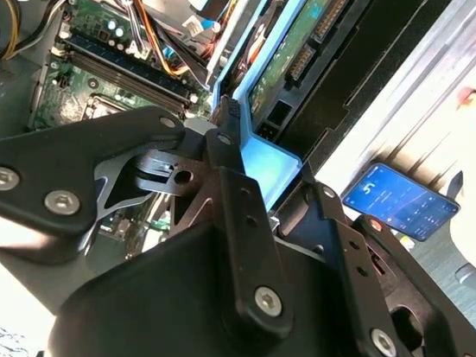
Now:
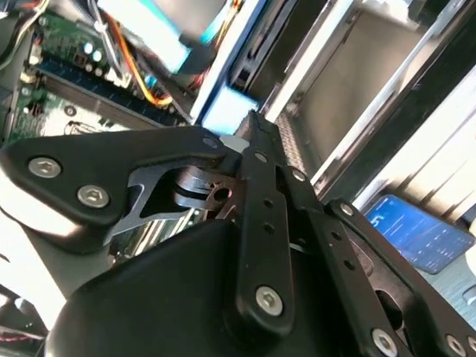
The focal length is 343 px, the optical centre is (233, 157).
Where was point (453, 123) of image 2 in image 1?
[436, 96]
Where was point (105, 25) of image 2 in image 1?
[131, 1]
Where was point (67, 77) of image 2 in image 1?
[93, 50]
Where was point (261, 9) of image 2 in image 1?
out of view
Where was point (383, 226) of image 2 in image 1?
[374, 195]
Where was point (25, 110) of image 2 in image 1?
[53, 82]
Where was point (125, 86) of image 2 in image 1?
[144, 58]
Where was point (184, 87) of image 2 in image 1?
[197, 57]
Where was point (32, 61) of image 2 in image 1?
[63, 36]
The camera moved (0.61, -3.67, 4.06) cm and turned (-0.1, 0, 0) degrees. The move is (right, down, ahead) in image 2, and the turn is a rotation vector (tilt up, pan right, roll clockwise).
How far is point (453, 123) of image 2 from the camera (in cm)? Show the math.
Same point in image 1: (436, 96)
Lens distortion: small
With the camera's turn undone = (436, 96) rotated by (0.1, 0, 0) degrees = (436, 95)
Disparity in y = 95 - 123 = -28 px
Pixels from centre = 95 - 157 = -62 px
Depth = (focal length * move down - pixels from centre * move ahead) / disparity = (343 * (-3.67) - (-62) * 4.06) / (-28) = (-1258.81 - (-251.72)) / (-28) = -1007.09 / (-28) = 36.0 cm
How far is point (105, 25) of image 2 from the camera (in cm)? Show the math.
Same point in image 1: (131, 1)
Lens distortion: small
With the camera's turn undone = (131, 1) rotated by (0.1, 0, 0) degrees = (131, 0)
Disparity in x = 131 - 105 = 26 px
Pixels from centre = 131 - 233 = -102 px
Depth = (focal length * move right - pixels from centre * move ahead) / disparity = (343 * 0.61 - (-102) * 4.06) / 26 = (209.23 - (-414.12)) / 26 = 623.35 / 26 = 24.0 cm
